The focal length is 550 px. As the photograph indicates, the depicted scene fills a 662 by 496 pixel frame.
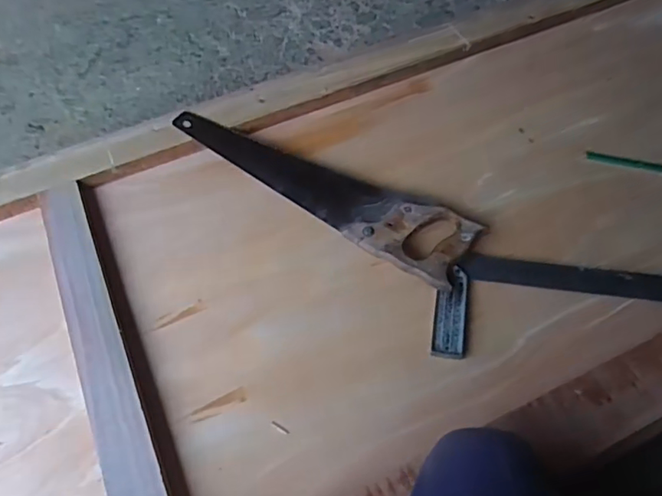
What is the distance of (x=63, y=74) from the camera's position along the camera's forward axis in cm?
110.4

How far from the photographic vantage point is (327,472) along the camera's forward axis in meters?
0.599

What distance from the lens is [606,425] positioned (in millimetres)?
618

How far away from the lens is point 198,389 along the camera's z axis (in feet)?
2.227

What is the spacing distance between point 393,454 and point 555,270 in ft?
1.090

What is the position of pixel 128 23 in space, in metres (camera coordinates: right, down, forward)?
(-0.447, -0.496, 1.195)

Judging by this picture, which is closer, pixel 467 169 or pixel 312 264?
pixel 312 264

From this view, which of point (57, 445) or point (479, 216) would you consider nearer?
point (57, 445)

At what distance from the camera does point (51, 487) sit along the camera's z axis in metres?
0.620

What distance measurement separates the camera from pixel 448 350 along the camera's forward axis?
2.269 feet

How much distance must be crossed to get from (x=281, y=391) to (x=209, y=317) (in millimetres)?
145

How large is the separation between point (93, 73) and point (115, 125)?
15.9 centimetres

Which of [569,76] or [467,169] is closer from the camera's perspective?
[467,169]

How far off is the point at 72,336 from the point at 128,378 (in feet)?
0.320

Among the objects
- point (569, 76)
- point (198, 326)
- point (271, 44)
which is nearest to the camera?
point (198, 326)

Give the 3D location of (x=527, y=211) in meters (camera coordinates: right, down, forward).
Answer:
(0.291, -0.054, 0.813)

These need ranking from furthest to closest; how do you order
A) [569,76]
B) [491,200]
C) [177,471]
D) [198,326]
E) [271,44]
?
[271,44] → [569,76] → [491,200] → [198,326] → [177,471]

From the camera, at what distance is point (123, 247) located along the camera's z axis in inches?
30.98

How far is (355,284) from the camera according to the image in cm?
72.8

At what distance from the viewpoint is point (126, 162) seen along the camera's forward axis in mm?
858

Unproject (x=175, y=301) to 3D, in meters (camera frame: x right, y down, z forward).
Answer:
(-0.215, 0.074, 0.747)

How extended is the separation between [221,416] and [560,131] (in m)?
0.696

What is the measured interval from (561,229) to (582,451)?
328 mm
